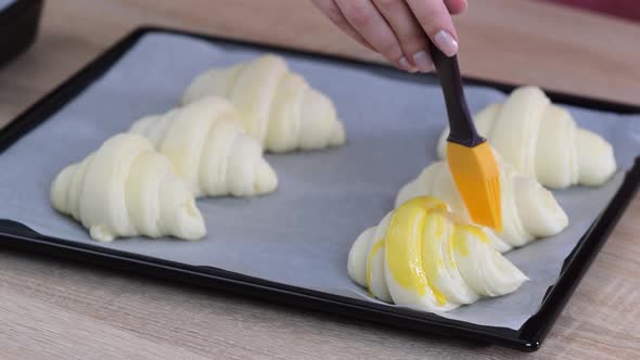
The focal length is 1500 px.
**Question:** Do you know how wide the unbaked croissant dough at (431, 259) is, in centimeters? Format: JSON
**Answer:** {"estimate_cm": 6.5}

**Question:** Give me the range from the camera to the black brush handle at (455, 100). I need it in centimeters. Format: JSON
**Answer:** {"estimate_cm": 91.4}

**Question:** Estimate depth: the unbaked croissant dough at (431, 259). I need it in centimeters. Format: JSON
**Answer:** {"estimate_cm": 88.7}

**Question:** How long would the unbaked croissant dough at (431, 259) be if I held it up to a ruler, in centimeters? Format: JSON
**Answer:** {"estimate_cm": 10.5}

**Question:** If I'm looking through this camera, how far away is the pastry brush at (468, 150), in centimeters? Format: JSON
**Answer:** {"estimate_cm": 92.8}

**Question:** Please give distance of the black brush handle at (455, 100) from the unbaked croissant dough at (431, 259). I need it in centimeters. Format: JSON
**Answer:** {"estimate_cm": 10.1}

